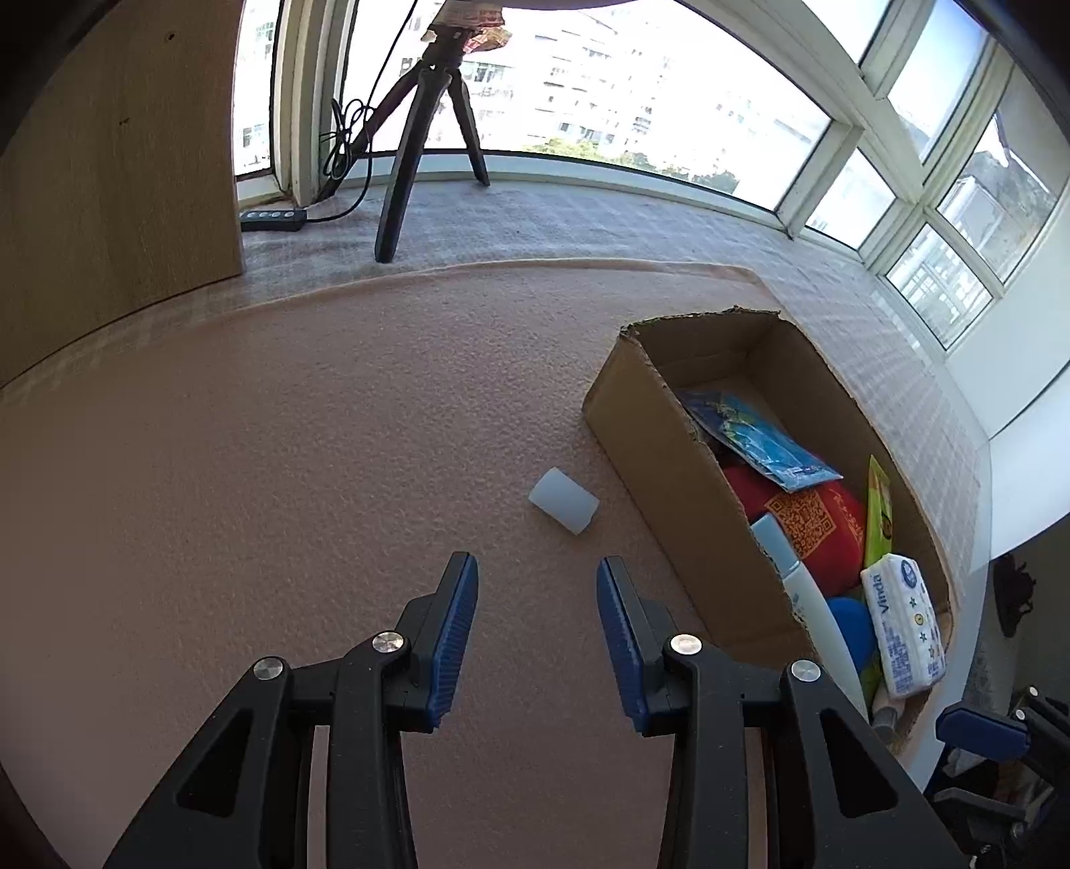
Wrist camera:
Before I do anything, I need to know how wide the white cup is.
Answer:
The span of the white cup from edge to edge is 0.021 metres.
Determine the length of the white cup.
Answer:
The longest side of the white cup is approximately 0.031 metres.
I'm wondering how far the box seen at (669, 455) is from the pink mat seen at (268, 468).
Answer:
The 3D distance between the pink mat and the box comes to 0.187 metres.
